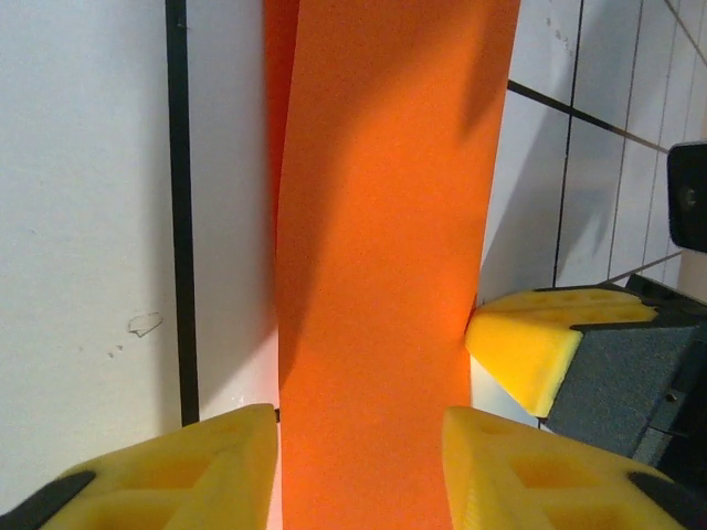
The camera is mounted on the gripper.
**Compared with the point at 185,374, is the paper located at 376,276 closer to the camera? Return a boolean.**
false

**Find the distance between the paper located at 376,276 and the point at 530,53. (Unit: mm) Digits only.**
125

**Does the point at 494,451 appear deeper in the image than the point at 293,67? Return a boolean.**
false

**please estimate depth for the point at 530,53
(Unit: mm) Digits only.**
179

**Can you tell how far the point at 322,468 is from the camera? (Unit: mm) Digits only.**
123

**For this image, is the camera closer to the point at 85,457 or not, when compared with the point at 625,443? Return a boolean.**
true

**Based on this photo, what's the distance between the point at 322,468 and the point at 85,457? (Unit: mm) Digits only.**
63

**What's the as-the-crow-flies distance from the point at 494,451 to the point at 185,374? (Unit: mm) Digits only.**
62

